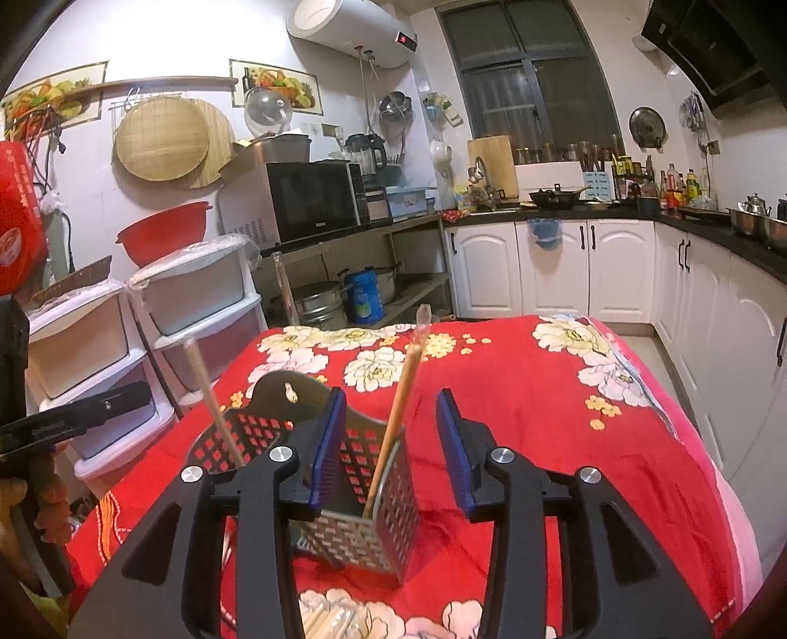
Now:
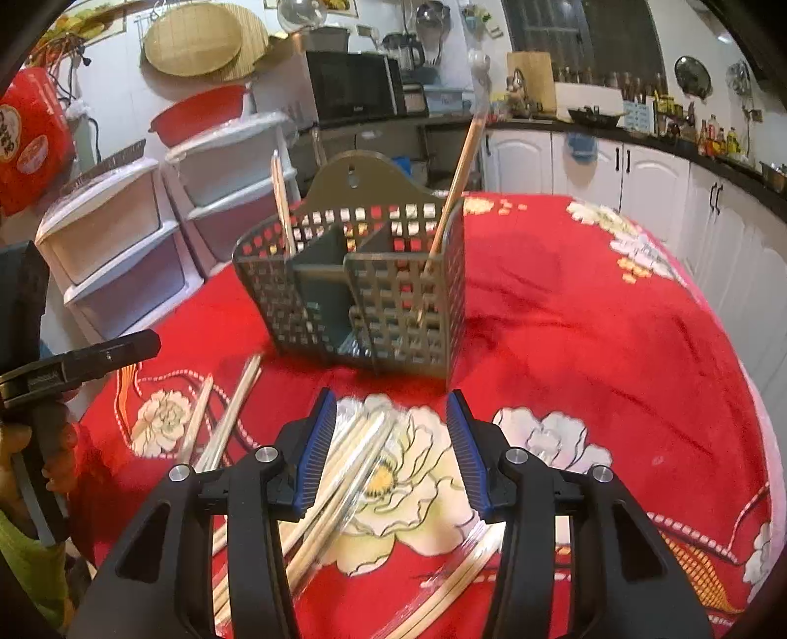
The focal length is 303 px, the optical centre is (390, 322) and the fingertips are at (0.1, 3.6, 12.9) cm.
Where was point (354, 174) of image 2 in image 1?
[293, 393]
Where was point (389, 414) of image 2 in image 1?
[348, 609]
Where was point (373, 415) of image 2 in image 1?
[334, 608]
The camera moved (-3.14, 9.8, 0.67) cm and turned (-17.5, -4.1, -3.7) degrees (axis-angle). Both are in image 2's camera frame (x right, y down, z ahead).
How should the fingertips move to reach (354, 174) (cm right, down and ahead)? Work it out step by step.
Match in image 1: (293, 393)
Lens distortion: too large to triangulate
Depth: about 21.9 cm
Right of the camera: about -2.9 cm
Down from the camera: about -11.8 cm
Offset = (right, down, depth) - fingertips = (-2.9, -11.8, 21.9) - (0.1, 3.6, 12.9) = (-3.0, -15.4, 9.0) cm
Would closing now pinch that exact spot? no
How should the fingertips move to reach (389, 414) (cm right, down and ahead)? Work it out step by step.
Match in image 1: (348, 609)
Lens distortion: too large to triangulate
Depth: about 21.0 cm
Right of the camera: about -0.1 cm
Down from the camera: about 6.6 cm
Offset = (right, down, depth) - fingertips = (-0.1, 6.6, 21.0) - (0.1, 3.6, 12.9) = (-0.2, 3.0, 8.1) cm
Would closing now pinch that exact spot? no
